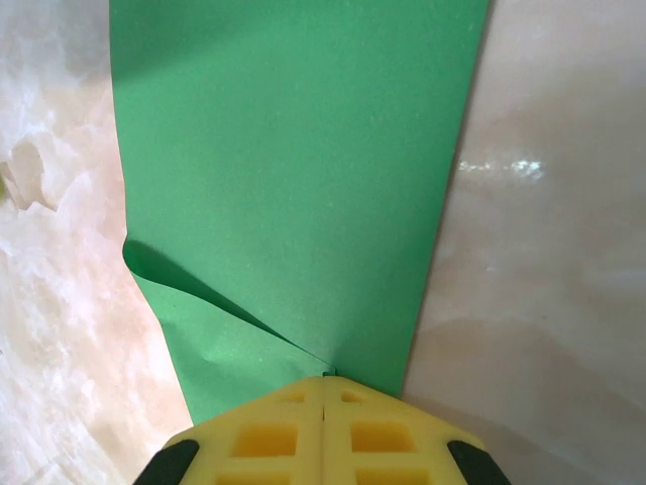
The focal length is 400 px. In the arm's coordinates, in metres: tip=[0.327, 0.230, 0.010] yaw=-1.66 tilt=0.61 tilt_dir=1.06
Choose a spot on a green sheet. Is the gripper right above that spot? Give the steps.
Green sheet: pixel (288, 128)
Where the gripper would land: (330, 393)
Offset right in the picture ≈ -0.009 m
Offset up in the picture ≈ 0.061 m
Picture right, in the arm's axes = (cos(yaw), sin(yaw)) = (cos(-1.66), sin(-1.66)) = (-0.089, -0.996)
Picture up, in the arm's axes = (-sin(yaw), cos(yaw)) = (0.996, -0.089)
Move = offset right × picture right + offset up × picture up = -0.009 × (-0.089, -0.996) + 0.061 × (0.996, -0.089) = (0.062, 0.004) m
New position = tip + move = (0.327, 0.230) + (0.062, 0.004) = (0.389, 0.234) m
Length of the move = √(0.062² + 0.004²) = 0.062 m
Lined up (within 0.02 m)? 0.062 ≥ 0.02, so no
